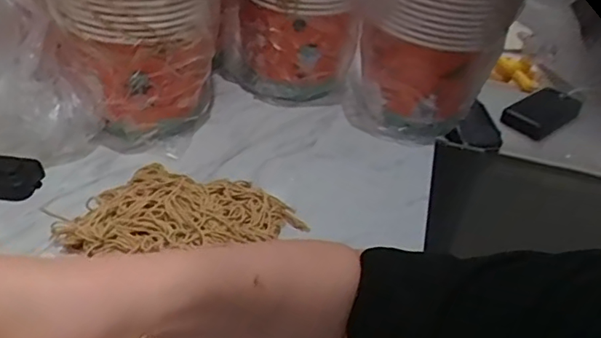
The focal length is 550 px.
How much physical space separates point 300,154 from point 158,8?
0.23m

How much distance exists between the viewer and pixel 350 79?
735 millimetres

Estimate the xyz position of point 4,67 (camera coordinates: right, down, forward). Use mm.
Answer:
(-306, -105, 574)

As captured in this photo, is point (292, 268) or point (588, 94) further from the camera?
point (588, 94)

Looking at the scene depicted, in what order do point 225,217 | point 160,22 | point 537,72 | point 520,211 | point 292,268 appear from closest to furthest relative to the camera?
point 292,268 < point 225,217 < point 160,22 < point 520,211 < point 537,72

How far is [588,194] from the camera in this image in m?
0.85

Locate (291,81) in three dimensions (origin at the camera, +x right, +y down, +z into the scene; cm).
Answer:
(-1.2, -11.3, 71.6)

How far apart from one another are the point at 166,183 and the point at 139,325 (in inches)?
11.74

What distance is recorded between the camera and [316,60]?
70.6 centimetres

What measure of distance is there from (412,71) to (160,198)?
1.045 feet

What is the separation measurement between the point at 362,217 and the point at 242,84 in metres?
0.28

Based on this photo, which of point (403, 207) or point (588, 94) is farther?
point (588, 94)

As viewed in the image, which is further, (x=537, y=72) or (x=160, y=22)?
(x=537, y=72)

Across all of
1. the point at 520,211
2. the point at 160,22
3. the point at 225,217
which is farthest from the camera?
the point at 520,211

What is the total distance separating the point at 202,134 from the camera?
683 mm

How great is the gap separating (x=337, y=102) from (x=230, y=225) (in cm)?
31.8

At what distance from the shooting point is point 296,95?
0.73 meters

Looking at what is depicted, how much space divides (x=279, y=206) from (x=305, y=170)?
0.09 meters

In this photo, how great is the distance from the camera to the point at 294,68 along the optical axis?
0.71 metres

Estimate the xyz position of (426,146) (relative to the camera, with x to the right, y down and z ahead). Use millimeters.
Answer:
(159, -28, 702)

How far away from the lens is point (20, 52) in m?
0.58

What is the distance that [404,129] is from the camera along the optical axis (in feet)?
2.28

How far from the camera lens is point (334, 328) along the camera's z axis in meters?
0.38
